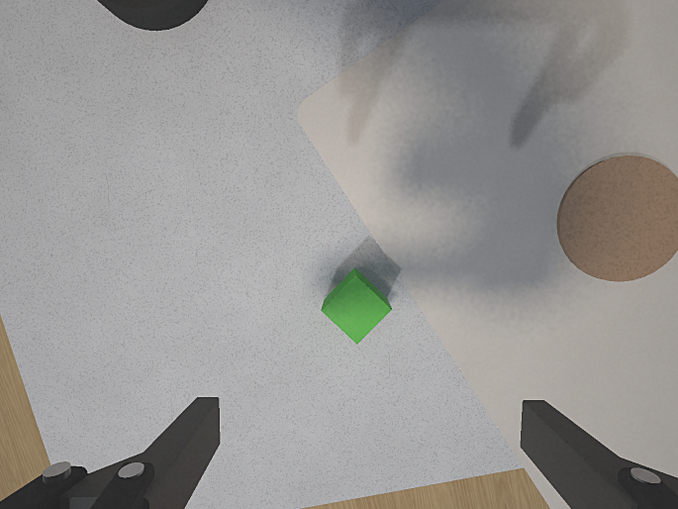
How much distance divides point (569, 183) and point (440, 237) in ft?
0.31

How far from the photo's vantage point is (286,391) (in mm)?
272

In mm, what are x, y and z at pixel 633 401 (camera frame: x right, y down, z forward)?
(216, 108, 264)

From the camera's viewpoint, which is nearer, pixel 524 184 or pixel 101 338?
pixel 524 184

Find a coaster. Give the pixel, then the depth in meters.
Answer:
(623, 218), 0.246 meters

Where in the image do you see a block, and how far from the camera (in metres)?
(355, 306), 0.230 metres

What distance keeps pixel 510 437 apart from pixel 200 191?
0.29 metres

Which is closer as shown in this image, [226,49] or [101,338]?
[226,49]

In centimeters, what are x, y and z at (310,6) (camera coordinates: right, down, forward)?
(-1.9, -16.7, 24.2)

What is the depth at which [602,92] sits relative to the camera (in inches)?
9.51

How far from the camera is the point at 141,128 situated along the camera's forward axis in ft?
0.83

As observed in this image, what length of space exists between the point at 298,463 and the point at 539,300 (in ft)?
0.72

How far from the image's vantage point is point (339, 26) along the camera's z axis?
24.3cm

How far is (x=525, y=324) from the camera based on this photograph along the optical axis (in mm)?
260

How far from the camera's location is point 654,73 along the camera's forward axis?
23.9 cm

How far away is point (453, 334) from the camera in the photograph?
10.33 inches

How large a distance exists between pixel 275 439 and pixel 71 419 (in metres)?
0.16

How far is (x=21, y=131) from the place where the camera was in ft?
0.84
